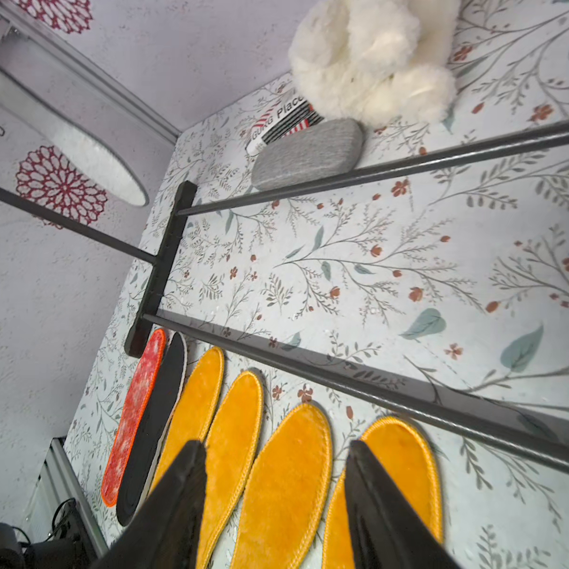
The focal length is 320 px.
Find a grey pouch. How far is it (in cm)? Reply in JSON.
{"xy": [320, 151], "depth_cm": 34.4}
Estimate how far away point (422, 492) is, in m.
0.209
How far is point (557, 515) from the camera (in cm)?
17.0
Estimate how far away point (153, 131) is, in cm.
83.2
